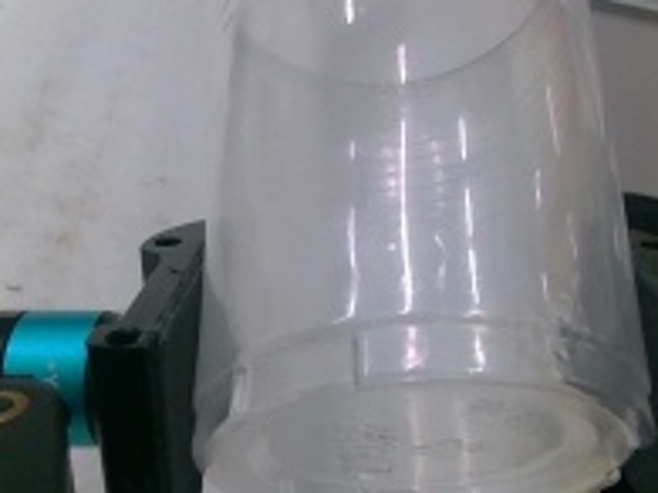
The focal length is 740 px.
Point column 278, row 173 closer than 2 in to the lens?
no
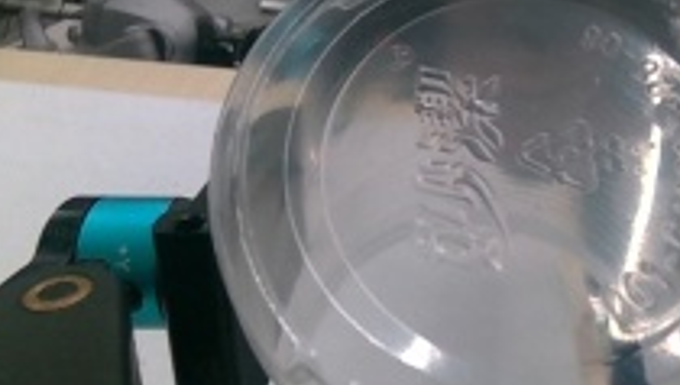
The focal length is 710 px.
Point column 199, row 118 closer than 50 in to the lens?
yes
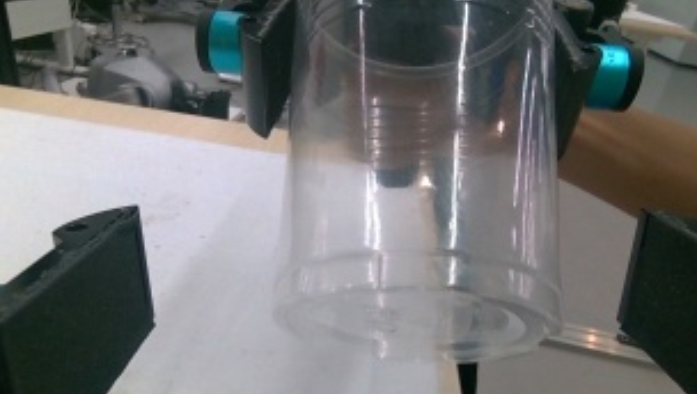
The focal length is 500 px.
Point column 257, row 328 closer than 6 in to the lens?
no
